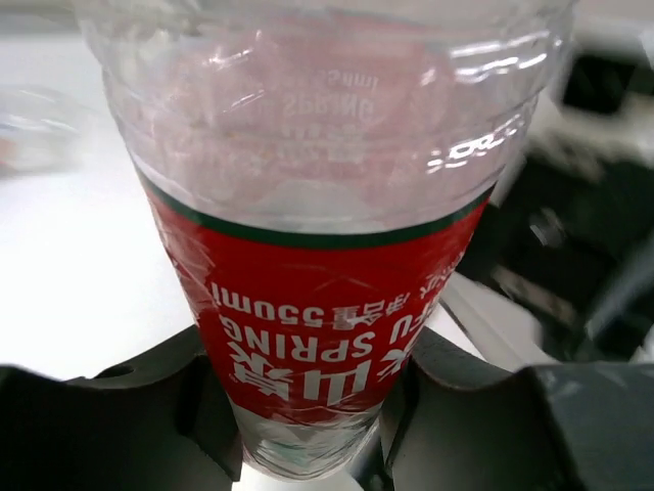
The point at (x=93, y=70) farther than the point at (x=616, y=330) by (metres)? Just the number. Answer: 0.357
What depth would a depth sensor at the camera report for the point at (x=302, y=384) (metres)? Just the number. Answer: 0.075
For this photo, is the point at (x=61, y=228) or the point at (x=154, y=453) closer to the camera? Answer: point at (x=154, y=453)
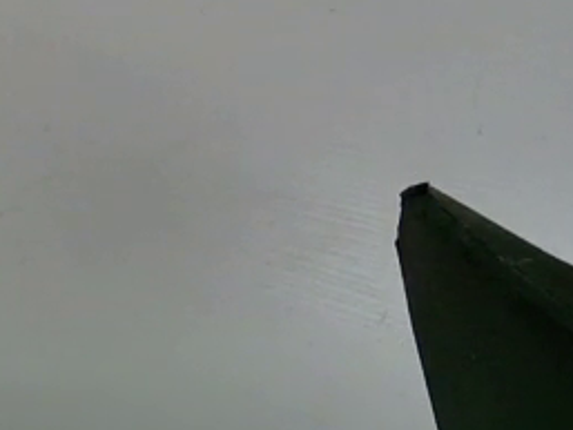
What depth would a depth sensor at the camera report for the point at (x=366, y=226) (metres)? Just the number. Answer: 0.531
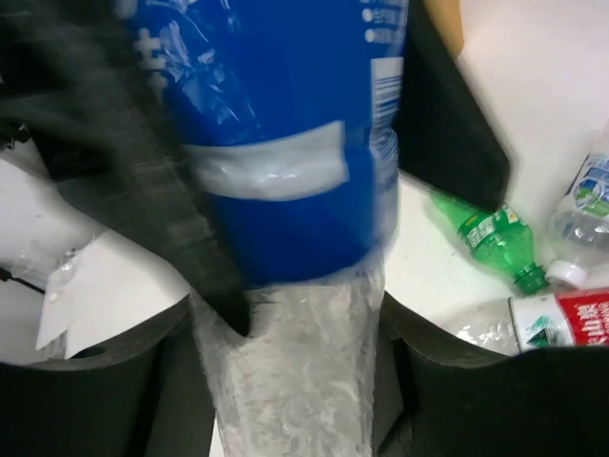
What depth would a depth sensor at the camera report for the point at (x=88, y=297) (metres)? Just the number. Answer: 0.789
